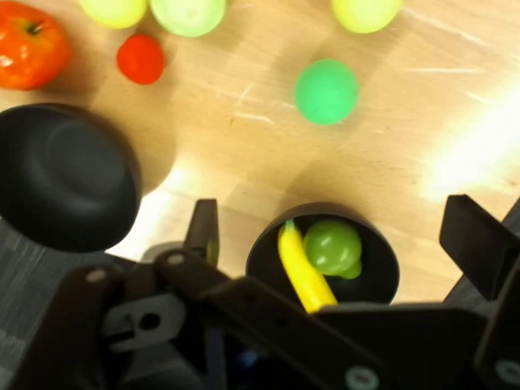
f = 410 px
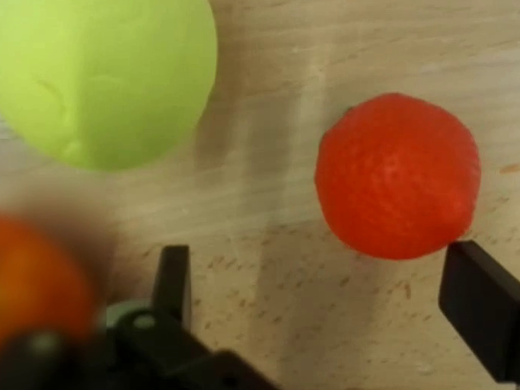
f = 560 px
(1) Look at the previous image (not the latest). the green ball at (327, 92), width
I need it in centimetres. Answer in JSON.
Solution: {"answer_cm": 6.1}
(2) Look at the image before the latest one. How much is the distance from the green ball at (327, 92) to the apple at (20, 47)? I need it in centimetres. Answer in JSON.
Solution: {"answer_cm": 28.3}
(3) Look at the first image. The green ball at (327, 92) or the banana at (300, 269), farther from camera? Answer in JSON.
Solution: {"answer": "banana"}
